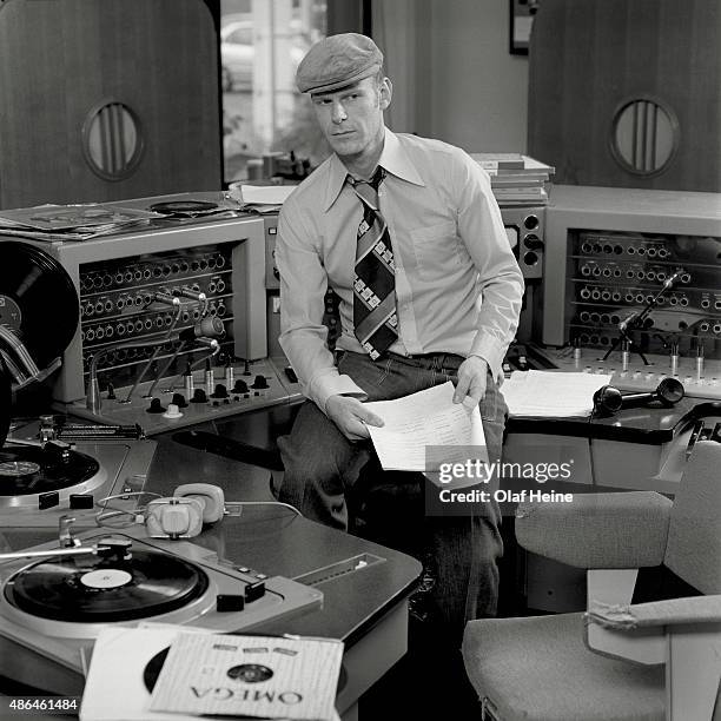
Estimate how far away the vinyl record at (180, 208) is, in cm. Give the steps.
Edges: (150, 209), (218, 207)
True size ~ 18.2 cm
Size in the image = sqrt((218 - 150)**2 + (209 - 207)**2) = 68 px
Focal length ~ 1220 px
Depth = focal length * true size / size in the image = 1220 * 18.2 / 68 = 326.5 cm
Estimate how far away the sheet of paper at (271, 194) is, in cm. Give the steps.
Edges: (240, 187), (296, 187)
True size ~ 15.3 cm
Size in the image = 296 - 240 = 56 px
Depth = focal length * true size / size in the image = 1220 * 15.3 / 56 = 333.3 cm
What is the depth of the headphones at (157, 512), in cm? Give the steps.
Edges: (102, 525), (217, 486)
True size ~ 19.8 cm
Size in the image = sqrt((217 - 102)**2 + (525 - 486)**2) = 121 px
Depth = focal length * true size / size in the image = 1220 * 19.8 / 121 = 199.6 cm
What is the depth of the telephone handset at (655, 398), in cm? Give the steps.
Edges: (593, 403), (684, 389)
True size ~ 21.1 cm
Size in the image = sqrt((684 - 593)**2 + (403 - 389)**2) = 92 px
Depth = focal length * true size / size in the image = 1220 * 21.1 / 92 = 279.8 cm
